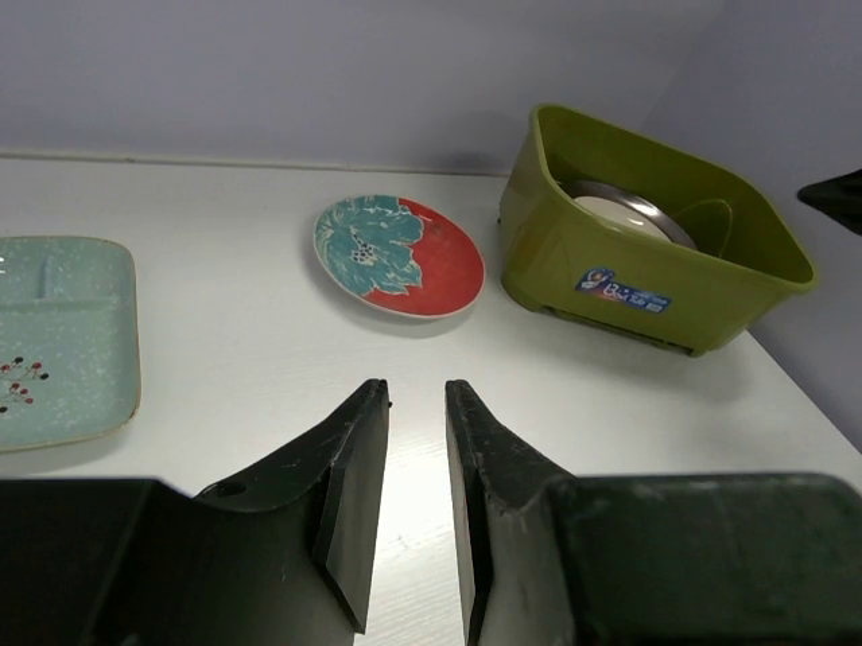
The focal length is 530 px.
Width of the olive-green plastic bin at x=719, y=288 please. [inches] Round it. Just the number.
14
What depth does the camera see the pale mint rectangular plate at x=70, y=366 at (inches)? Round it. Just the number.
16
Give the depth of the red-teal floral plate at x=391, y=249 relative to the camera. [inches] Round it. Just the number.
26
